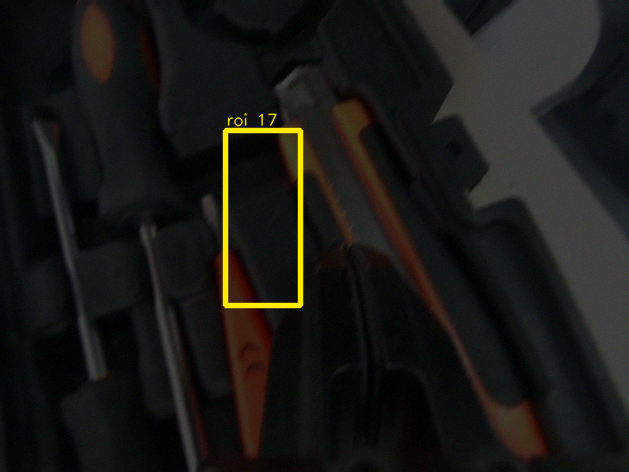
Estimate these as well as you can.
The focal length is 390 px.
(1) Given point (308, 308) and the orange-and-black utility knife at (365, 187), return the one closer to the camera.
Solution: Point (308, 308)
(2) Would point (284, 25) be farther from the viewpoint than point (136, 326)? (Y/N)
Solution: Y
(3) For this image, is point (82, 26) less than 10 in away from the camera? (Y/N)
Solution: Y
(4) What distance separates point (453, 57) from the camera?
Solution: 6 in
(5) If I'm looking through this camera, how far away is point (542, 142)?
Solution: 5 in
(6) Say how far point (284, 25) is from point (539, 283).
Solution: 4 in
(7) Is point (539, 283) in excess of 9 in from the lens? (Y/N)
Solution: N
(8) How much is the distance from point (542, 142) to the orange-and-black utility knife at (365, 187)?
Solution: 3 in
